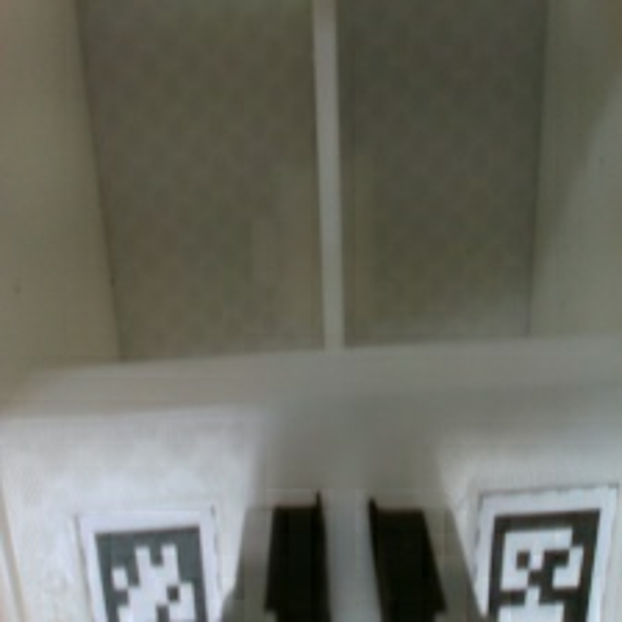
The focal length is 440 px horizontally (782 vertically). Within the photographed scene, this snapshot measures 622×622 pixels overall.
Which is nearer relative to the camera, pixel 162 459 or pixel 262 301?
pixel 162 459

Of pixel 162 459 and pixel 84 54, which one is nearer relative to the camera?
pixel 162 459

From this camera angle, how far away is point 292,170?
0.11 m

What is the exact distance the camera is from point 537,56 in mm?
108

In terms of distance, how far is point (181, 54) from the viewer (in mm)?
102

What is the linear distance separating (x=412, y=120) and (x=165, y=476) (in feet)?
0.24

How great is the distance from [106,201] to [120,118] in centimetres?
1.2

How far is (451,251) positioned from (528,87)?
0.096 feet

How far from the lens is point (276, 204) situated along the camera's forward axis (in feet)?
0.36

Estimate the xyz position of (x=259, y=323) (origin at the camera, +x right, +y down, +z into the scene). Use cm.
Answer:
(-1.5, 0.3, 11.4)

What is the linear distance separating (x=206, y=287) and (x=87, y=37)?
0.138 feet

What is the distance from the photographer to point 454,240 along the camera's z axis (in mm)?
110

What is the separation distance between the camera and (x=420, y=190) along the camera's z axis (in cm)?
10.8

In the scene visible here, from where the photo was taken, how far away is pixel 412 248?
0.362ft

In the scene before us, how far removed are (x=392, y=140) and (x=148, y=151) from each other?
0.194 ft

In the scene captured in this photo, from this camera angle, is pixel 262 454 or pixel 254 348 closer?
pixel 262 454

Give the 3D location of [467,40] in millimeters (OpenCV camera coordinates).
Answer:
(40, -39, 116)

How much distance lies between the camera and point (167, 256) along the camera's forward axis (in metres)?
0.11

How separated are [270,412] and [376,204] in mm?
49

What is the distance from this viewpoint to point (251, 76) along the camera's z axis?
10.3cm

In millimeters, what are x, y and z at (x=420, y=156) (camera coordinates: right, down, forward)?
(26, -20, 107)
